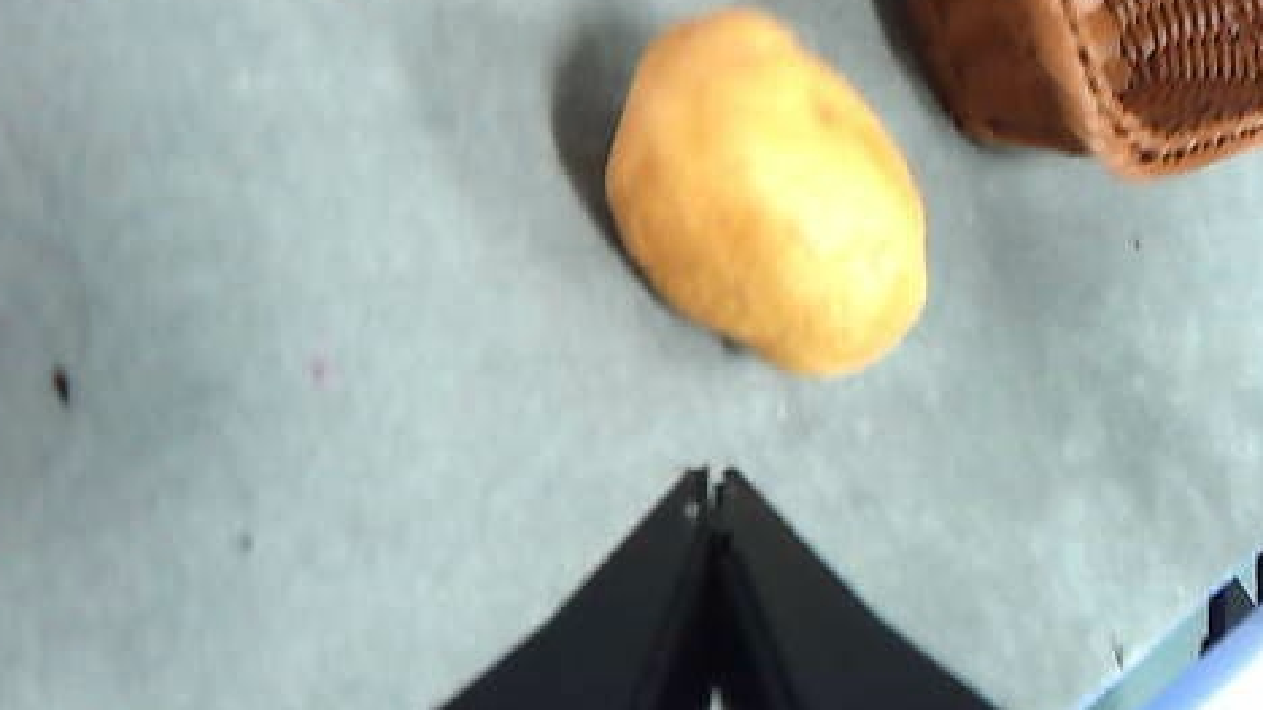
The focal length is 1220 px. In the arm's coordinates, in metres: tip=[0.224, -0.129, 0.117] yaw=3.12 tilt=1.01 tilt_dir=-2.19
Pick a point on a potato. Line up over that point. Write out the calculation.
Potato: at (770, 187)
Going straight down, the gripper lands at: (275, 621)
Error right in the image ≈ 0.069 m
Error up in the image ≈ 0.086 m
Image right, in the arm's axes = (cos(yaw), sin(yaw)) = (cos(3.12), sin(3.12)) = (-1.000, 0.022)
Image up, in the arm's axes = (-sin(yaw), cos(yaw)) = (-0.022, -1.000)
Move = error right * image right + error up * image up = 0.069 * (-1.000, 0.022) + 0.086 * (-0.022, -1.000) = (-0.071, -0.084) m
Goal = tip + move = (0.224, -0.129) + (-0.071, -0.084) = (0.153, -0.213) m
Length of the move = sqrt((-0.071)^2 + (-0.084)^2) = 0.110 m
Lined up before moving (within 0.02 m)? 0.110 >= 0.02, so no
